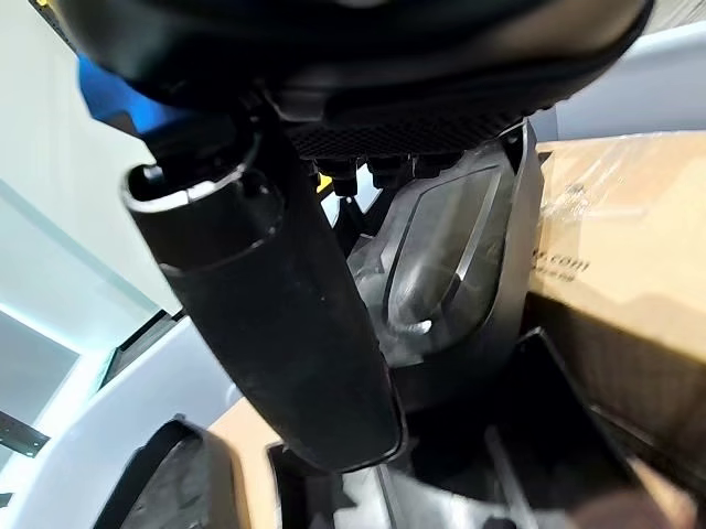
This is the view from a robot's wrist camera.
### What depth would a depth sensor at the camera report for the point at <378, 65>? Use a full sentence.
The camera is separated from the point at <378, 65> by 0.046 metres.

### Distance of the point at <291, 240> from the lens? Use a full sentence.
The point at <291, 240> appears at a camera distance of 0.062 metres.

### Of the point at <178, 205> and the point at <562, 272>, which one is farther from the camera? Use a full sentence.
Comparing the point at <178, 205> and the point at <562, 272>, the more distant object is the point at <562, 272>.

